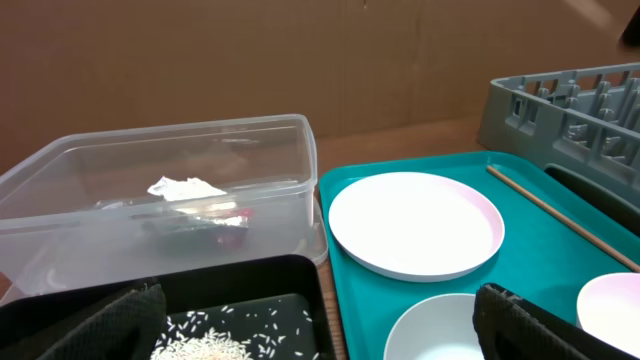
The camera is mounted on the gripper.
(1) Estimate how far the plate at x=416, y=225 sits to the left or right of the gripper tips.
Solution: Right by 4 in
(2) With 5 in more along my pointing direction, would I still be short of the plate at x=416, y=225?
Solution: Yes
